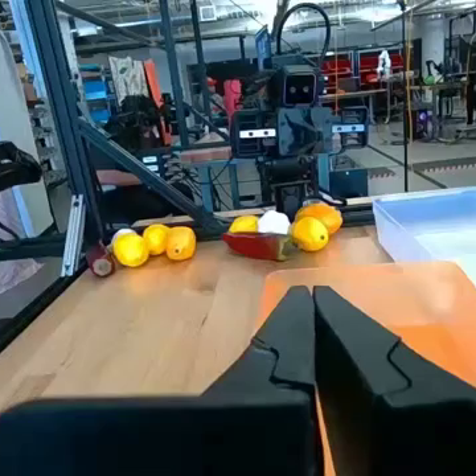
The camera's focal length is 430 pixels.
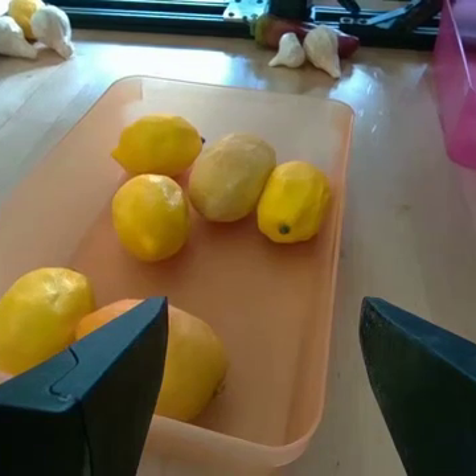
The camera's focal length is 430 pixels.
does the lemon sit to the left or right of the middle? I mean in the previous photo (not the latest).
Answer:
right
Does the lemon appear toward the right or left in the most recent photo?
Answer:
left
